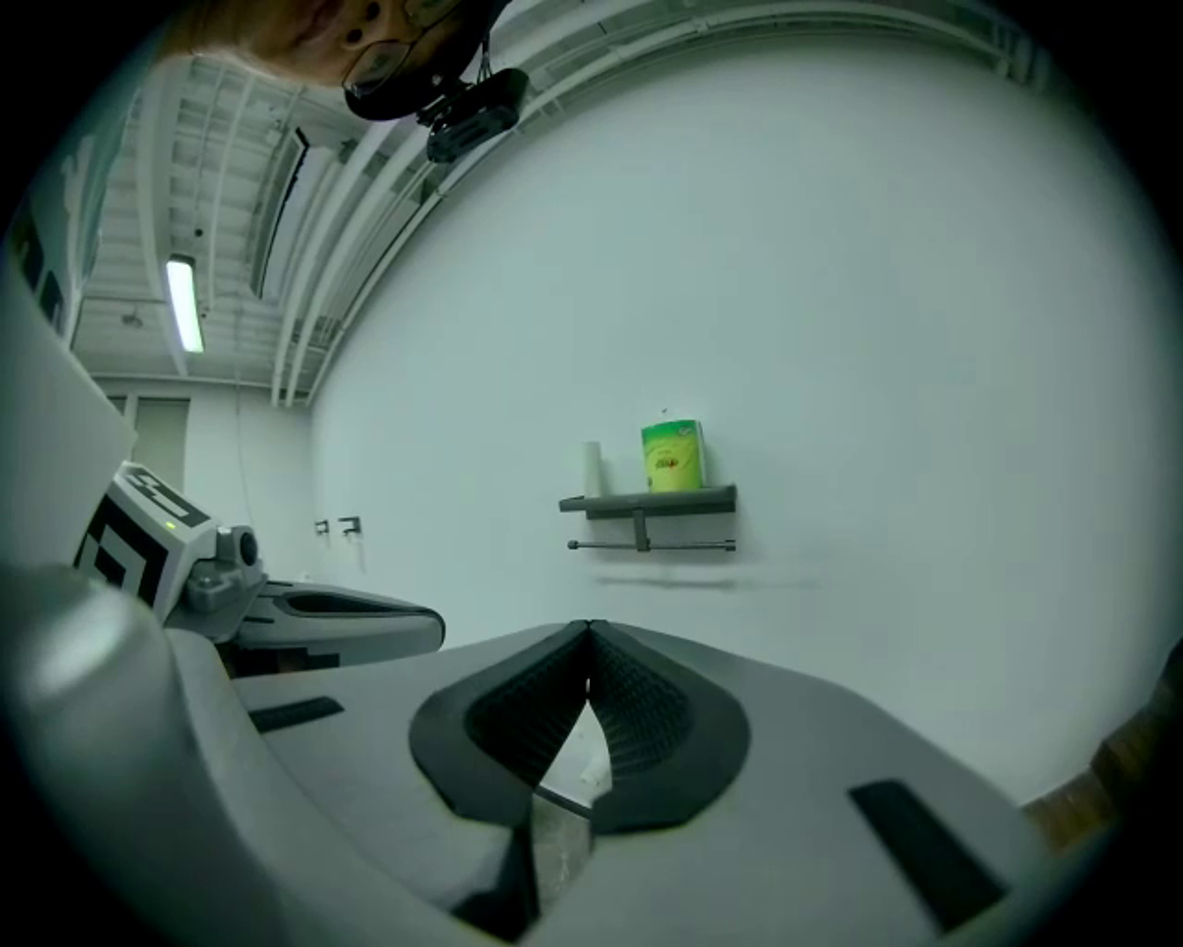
Quick one: depth of the tube at (594,467)?
498 mm
Tell me the distance between the camera and the wrapped roll at (671,455).
394 mm
Could you tell me whether the wrapped roll at (671,455) would fit into a gap 50 mm wide?
no
